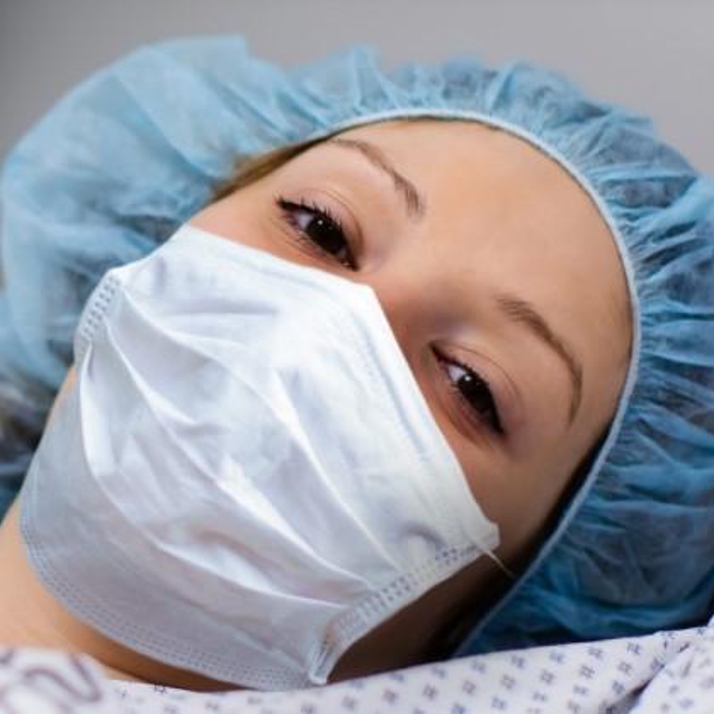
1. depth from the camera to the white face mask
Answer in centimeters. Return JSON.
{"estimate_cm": 88.1}
